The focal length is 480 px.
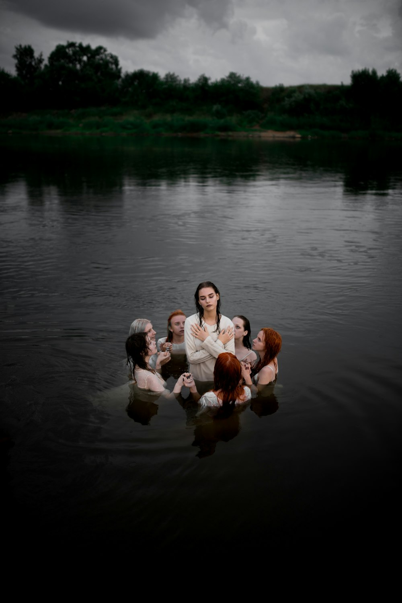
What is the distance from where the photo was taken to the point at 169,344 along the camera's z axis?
7305mm

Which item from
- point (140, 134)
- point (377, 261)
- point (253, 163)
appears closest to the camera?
point (377, 261)

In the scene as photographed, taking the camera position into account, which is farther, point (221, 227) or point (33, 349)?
point (221, 227)

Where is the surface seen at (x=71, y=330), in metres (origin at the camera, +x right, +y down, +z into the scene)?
(-2.29, 0.51, 8.44)

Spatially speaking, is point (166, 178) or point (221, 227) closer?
point (221, 227)

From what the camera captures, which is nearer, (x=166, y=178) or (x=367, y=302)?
(x=367, y=302)

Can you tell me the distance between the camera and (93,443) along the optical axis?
5410mm

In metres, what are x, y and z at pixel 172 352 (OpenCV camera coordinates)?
(-0.46, 0.82, 7.62)

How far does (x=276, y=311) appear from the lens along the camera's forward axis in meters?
9.39

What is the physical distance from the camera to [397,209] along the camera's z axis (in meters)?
18.9

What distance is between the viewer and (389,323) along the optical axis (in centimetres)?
887

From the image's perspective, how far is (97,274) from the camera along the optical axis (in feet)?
37.8

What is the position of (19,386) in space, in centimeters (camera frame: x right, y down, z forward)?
(-247, 116, 653)

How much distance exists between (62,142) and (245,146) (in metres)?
20.9

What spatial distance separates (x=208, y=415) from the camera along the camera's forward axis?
6.03 metres

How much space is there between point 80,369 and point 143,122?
79.5m

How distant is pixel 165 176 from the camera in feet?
94.6

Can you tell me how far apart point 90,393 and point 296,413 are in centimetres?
274

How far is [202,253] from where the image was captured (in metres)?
13.3

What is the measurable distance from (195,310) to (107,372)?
9.10ft

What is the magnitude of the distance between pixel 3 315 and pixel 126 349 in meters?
3.86

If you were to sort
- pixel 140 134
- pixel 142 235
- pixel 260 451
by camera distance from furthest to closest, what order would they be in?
1. pixel 140 134
2. pixel 142 235
3. pixel 260 451

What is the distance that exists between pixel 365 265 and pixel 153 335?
24.7ft
